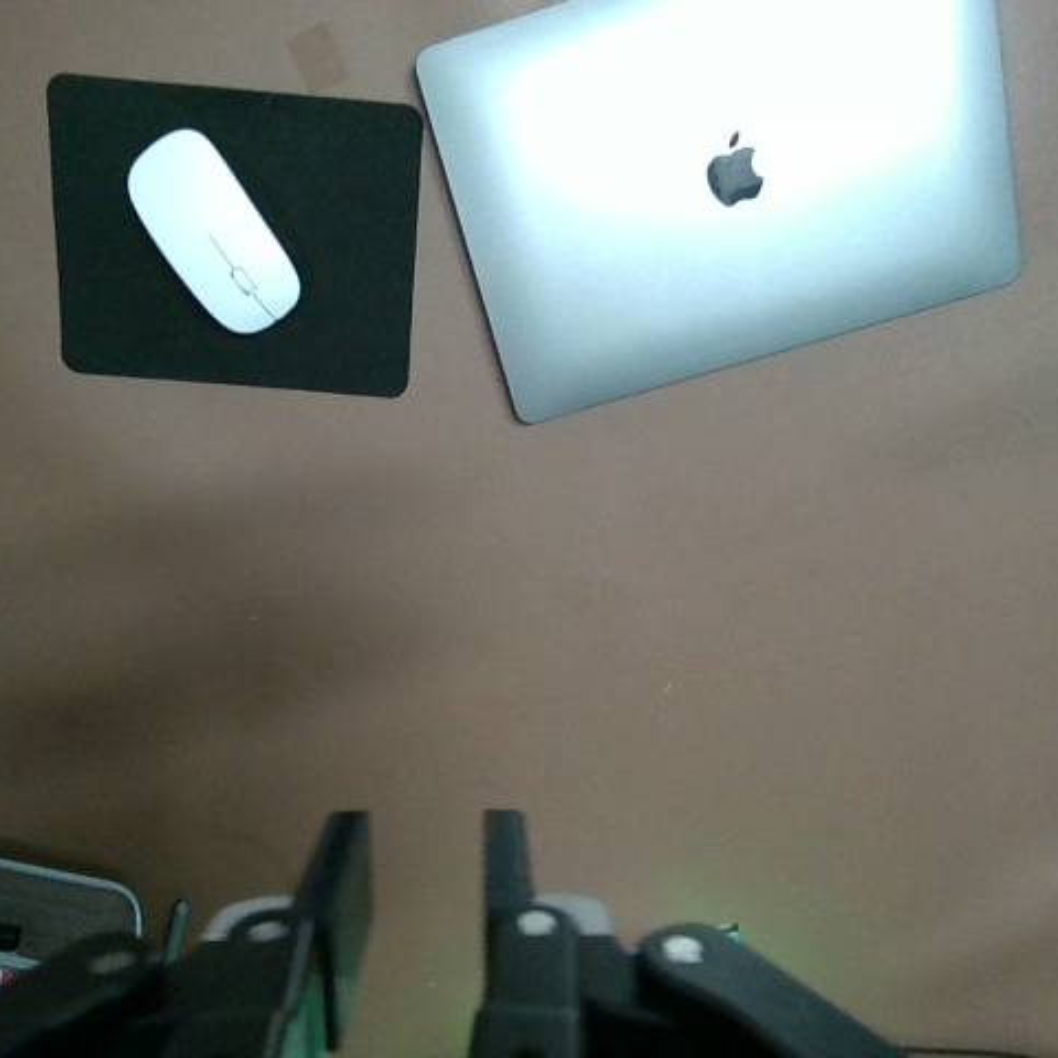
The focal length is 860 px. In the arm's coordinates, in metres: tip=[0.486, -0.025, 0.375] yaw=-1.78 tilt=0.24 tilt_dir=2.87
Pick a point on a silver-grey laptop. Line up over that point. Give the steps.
Silver-grey laptop: pixel (702, 186)
Spot straight below the gripper: (471, 440)
Error right in the picture ≈ 0.131 m
Error up in the picture ≈ 0.142 m
Picture right, in the arm's axes = (cos(yaw), sin(yaw)) = (cos(-1.78), sin(-1.78)) = (-0.208, -0.978)
Picture up, in the arm's axes = (-sin(yaw), cos(yaw)) = (0.978, -0.208)
Move = error right × picture right + error up × picture up = 0.131 × (-0.208, -0.978) + 0.142 × (0.978, -0.208) = (0.112, -0.158) m
Goal = tip + move = (0.486, -0.025) + (0.112, -0.158) = (0.598, -0.183) m
Distance to move = √(0.112² + (-0.158)²) = 0.194 m
Lined up to begin with (within 0.02 m)? 0.194 ≥ 0.02, so no
